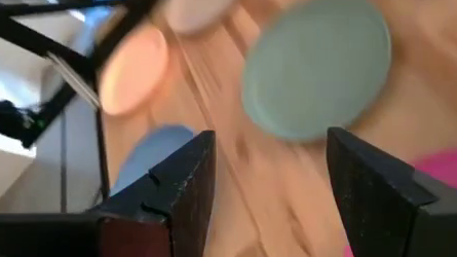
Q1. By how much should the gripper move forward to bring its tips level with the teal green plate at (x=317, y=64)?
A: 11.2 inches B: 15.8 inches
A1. A

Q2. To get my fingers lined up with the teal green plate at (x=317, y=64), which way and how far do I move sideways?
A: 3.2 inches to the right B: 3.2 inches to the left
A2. A

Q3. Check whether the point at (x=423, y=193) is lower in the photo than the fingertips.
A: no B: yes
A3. B

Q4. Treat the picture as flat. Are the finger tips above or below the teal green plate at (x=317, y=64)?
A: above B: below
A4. B

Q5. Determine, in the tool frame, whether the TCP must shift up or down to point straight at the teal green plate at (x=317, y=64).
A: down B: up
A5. A

